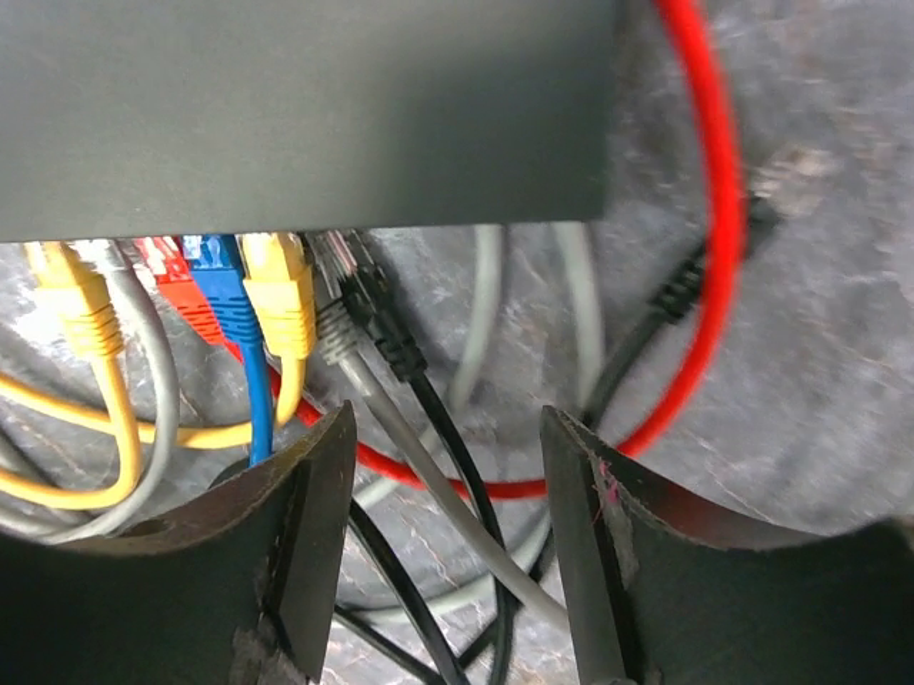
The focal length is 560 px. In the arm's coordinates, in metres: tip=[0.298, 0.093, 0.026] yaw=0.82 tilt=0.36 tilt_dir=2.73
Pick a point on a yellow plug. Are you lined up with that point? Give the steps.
Yellow plug: at (72, 288)
Going straight down, the gripper lands at: (453, 389)
Offset right in the image ≈ -0.091 m
Offset up in the image ≈ 0.036 m
Image right, in the arm's axes = (cos(yaw), sin(yaw)) = (cos(0.82), sin(0.82)) = (0.682, 0.731)
Image up, in the arm's axes = (-sin(yaw), cos(yaw)) = (-0.731, 0.682)
Move = offset right · image right + offset up · image up = -0.091 · (0.682, 0.731) + 0.036 · (-0.731, 0.682) = (-0.088, -0.042) m
New position = tip + move = (0.298, 0.093) + (-0.088, -0.042) = (0.210, 0.051) m
Distance to move = √((-0.088)² + (-0.042)²) = 0.098 m
Lined up (within 0.02 m)? 0.098 ≥ 0.02, so no
